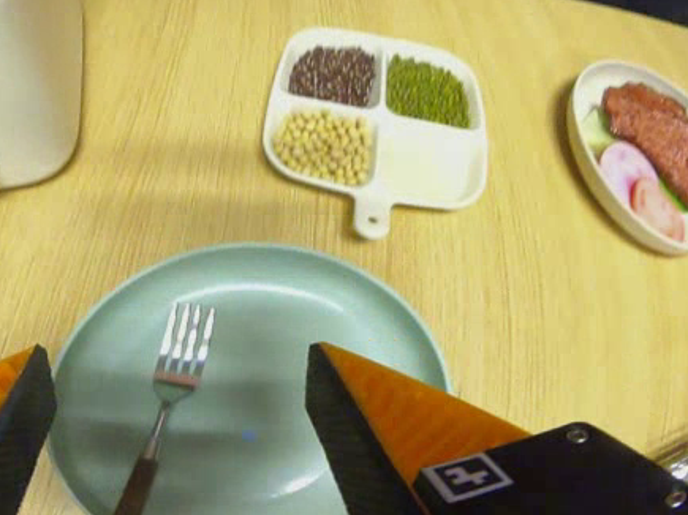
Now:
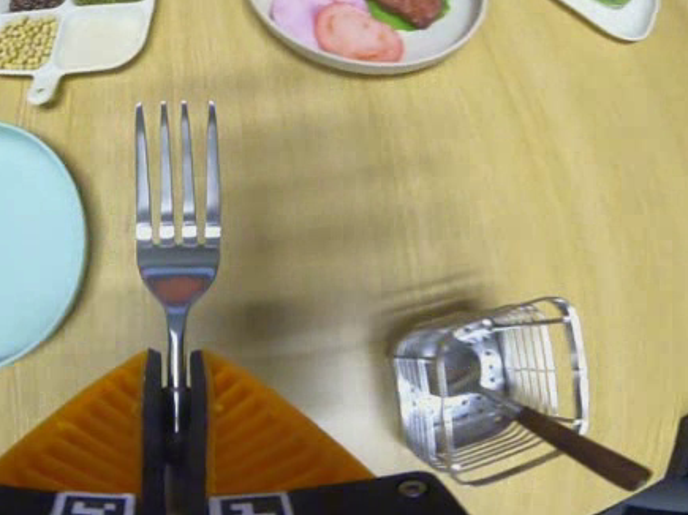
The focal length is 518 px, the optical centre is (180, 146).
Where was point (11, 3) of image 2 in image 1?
[293, 84]
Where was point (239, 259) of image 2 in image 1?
hidden
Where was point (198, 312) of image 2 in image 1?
hidden
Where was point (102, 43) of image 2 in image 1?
[432, 172]
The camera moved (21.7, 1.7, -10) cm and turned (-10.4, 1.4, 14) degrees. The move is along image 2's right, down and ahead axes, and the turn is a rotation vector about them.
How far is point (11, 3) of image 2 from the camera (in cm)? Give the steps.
In image 1: (293, 84)
Lens distortion: too large to triangulate
Depth by eye: about 46.5 cm
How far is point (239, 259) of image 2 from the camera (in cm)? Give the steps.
In image 1: hidden, so can't triangulate
Depth by eye: about 32.2 cm
